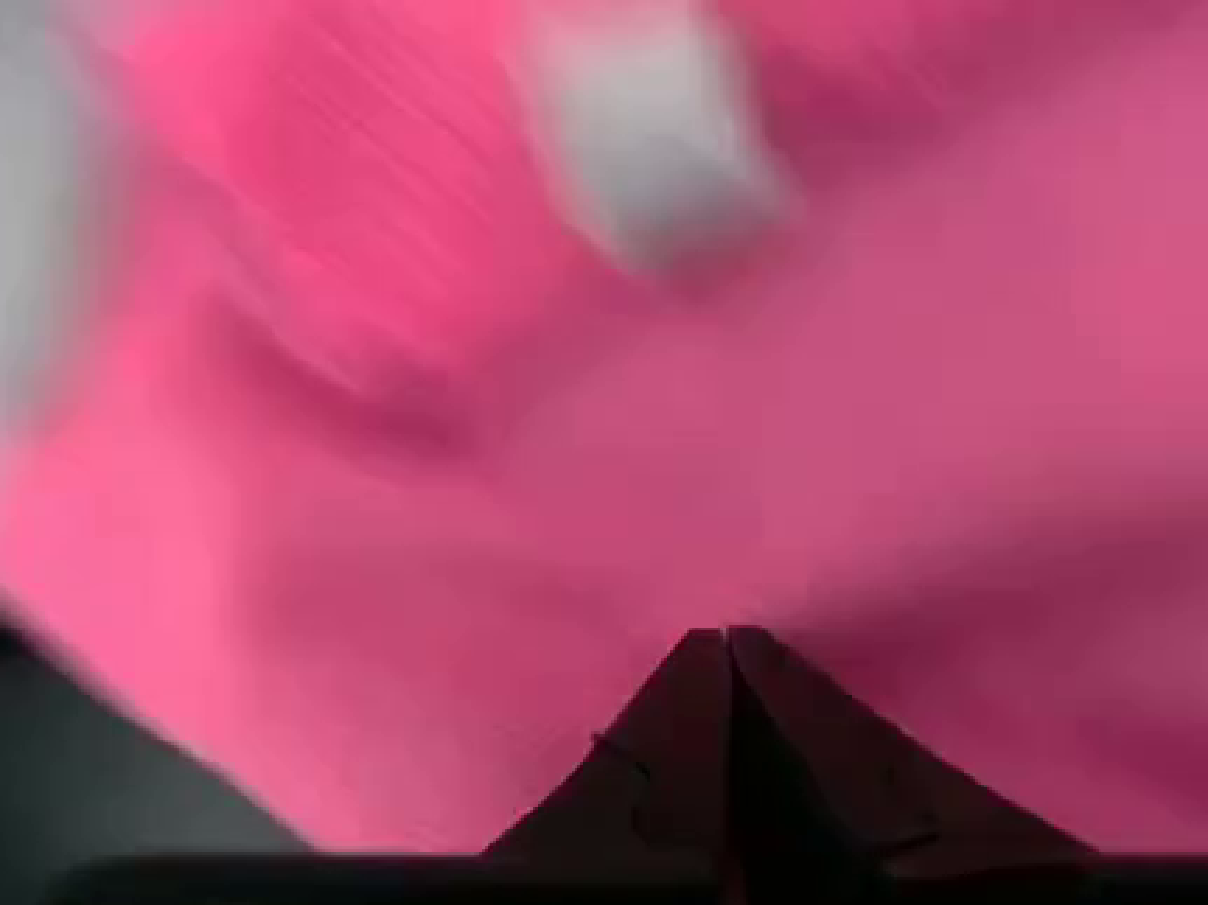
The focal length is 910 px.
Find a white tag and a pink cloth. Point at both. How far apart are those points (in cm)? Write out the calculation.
White tag: pixel (657, 155), depth ≈ 11.1 cm
Pink cloth: pixel (1066, 438), depth ≈ 10.1 cm
Offset across the image ≈ 5.7 cm
Depth offset = 11.1 - 10.1 = 1.0 cm
Straight-line distance = √(offset across the image² + depth offset²) = √(5.7² + 1.0²) = 5.8 cm
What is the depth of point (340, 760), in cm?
13.4
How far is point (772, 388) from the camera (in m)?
0.11
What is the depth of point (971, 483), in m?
0.10
